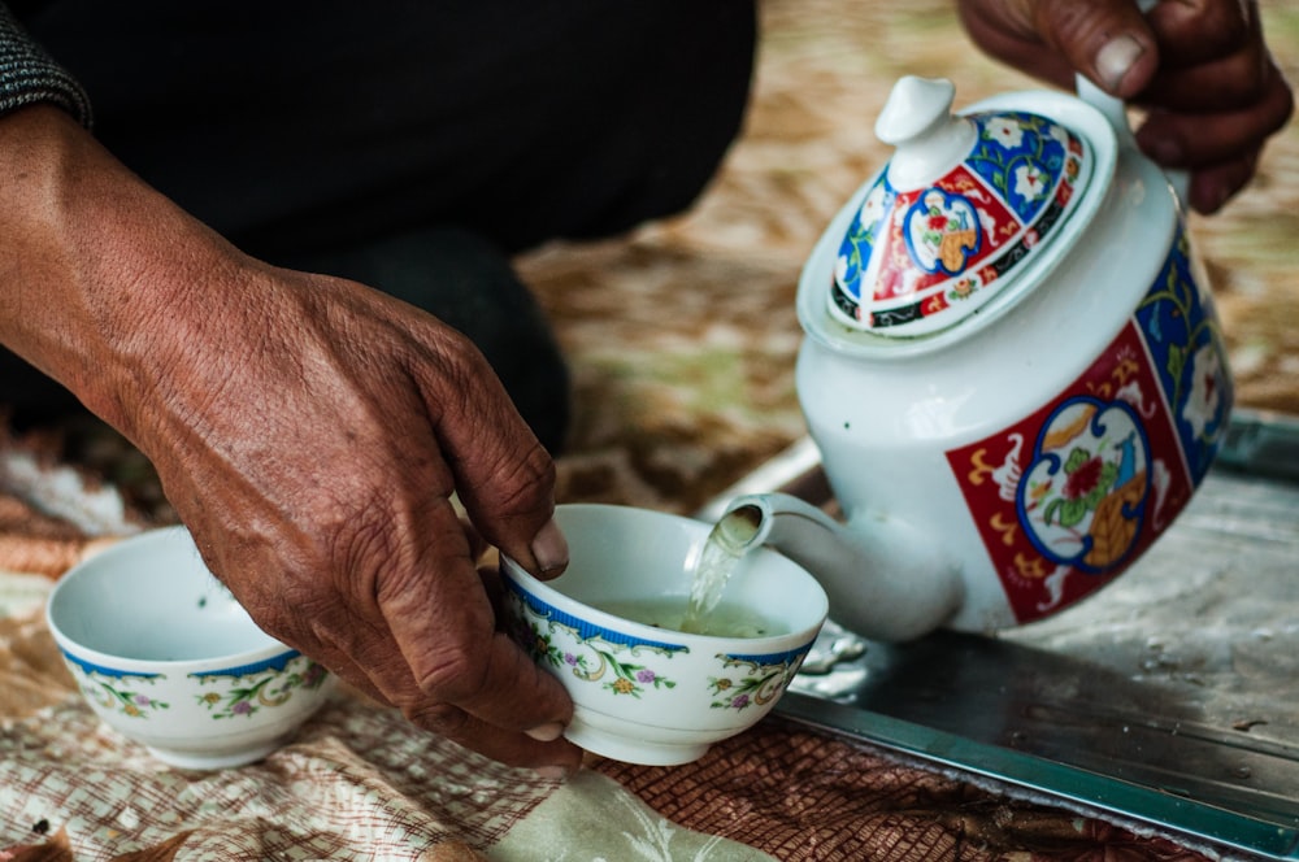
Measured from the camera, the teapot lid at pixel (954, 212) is 0.613m away.
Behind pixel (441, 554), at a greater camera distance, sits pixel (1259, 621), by 0.158m.
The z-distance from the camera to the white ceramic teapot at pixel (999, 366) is 0.612m.
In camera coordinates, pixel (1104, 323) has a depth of 0.615m.
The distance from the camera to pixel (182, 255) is 0.562m.
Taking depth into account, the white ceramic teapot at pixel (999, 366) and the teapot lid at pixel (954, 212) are 0.049m apart.
